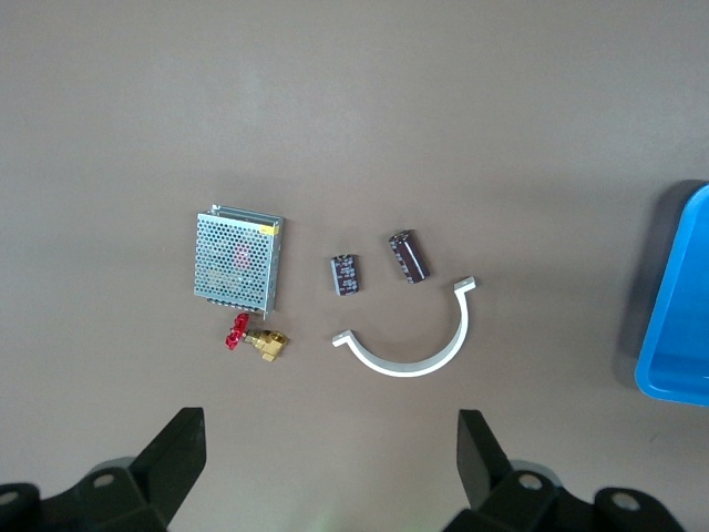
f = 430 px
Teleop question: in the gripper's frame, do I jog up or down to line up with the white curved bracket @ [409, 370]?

down

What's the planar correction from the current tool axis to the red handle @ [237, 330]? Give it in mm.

147 millimeters left, 51 millimeters down

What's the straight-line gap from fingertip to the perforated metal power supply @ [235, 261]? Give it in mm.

410 millimeters

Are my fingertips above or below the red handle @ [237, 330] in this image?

below

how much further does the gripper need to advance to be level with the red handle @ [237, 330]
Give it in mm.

392 millimeters

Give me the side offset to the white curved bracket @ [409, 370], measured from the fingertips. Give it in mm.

78 millimeters right

